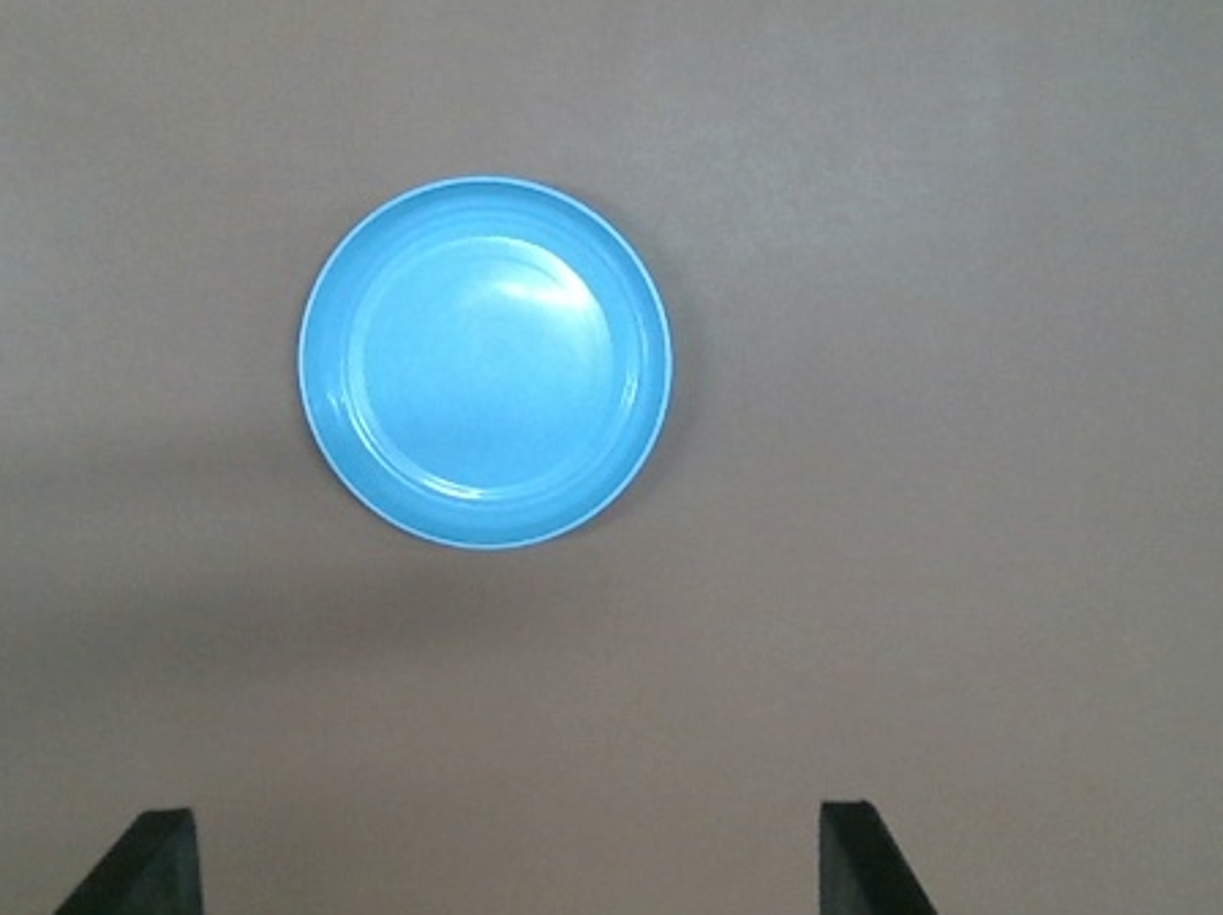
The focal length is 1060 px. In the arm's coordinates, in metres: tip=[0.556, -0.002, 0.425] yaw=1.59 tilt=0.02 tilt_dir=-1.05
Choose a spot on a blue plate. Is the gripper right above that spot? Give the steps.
Blue plate: pixel (483, 336)
Going straight down, the gripper lands at: (572, 446)
Gap right in the picture ≈ -0.047 m
Gap up in the picture ≈ 0.061 m
Picture right, in the arm's axes = (cos(yaw), sin(yaw)) = (cos(1.59), sin(1.59)) = (-0.019, 1.000)
Picture up, in the arm's axes = (-sin(yaw), cos(yaw)) = (-1.000, -0.019)
Move = gap right × picture right + gap up × picture up = -0.047 × (-0.019, 1.000) + 0.061 × (-1.000, -0.019) = (-0.060, -0.048) m
New position = tip + move = (0.556, -0.002) + (-0.060, -0.048) = (0.496, -0.050) m
Length of the move = √((-0.060)² + (-0.048)²) = 0.077 m
Lined up (within 0.02 m)? 0.077 ≥ 0.02, so no
